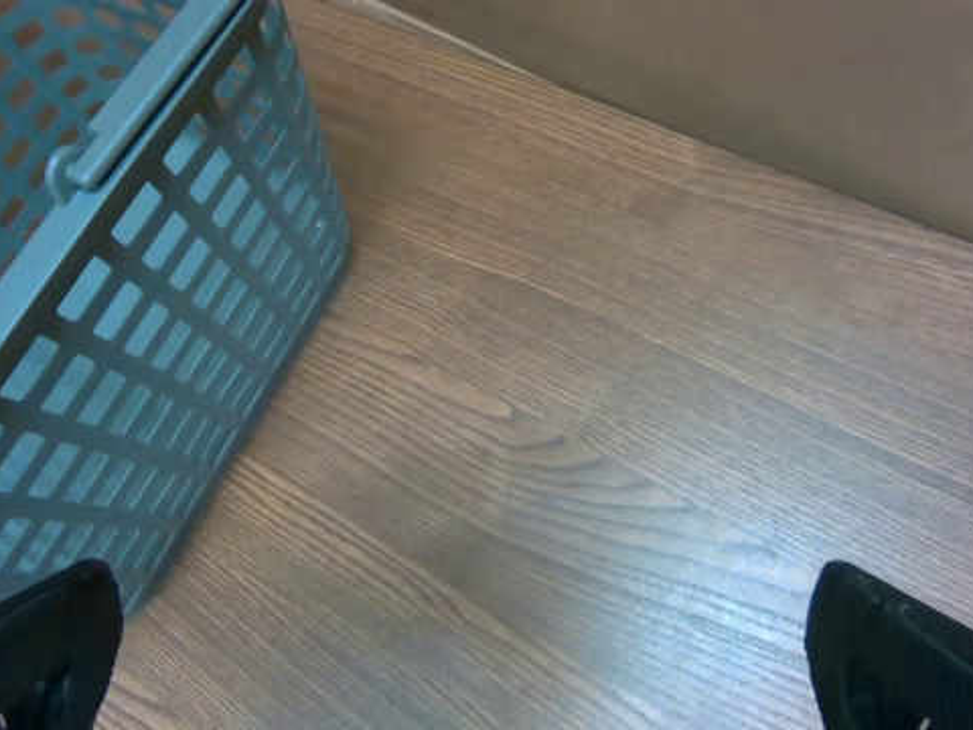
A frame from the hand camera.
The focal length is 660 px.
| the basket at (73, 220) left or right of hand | Left. |
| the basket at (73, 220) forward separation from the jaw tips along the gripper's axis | 14.8 centimetres. |
